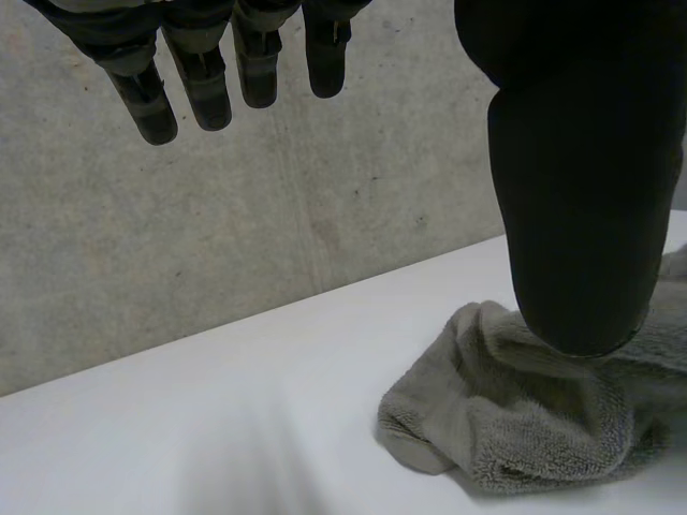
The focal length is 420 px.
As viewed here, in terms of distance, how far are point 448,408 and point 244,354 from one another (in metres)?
0.311

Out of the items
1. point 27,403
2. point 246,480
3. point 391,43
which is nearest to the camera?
point 246,480

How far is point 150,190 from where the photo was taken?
60.1 cm

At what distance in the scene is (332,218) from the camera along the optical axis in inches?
27.78

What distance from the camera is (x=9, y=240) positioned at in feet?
1.819

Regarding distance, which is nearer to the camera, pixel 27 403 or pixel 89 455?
pixel 89 455

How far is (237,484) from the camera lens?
34.6 cm

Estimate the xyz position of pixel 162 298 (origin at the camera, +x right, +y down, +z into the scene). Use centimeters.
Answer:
(-27.6, 5.7, 63.7)

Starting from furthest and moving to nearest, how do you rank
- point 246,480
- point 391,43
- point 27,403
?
point 391,43 > point 27,403 > point 246,480

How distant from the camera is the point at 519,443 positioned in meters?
0.302

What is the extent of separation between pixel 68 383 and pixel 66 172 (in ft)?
0.963

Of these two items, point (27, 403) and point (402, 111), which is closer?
point (27, 403)

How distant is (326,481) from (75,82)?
0.569 metres

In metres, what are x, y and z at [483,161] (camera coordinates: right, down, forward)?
(0.260, -0.186, 0.785)

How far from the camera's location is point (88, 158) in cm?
56.6

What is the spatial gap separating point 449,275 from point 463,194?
17.5 centimetres

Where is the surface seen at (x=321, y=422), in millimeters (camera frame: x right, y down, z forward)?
(-22, 155, 405)

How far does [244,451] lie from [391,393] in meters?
0.146

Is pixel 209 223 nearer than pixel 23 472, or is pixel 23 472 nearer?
pixel 23 472

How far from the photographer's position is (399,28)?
0.675 meters

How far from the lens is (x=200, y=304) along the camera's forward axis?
659mm

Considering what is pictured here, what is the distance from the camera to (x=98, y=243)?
591 millimetres

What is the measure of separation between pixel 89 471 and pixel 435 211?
2.054ft
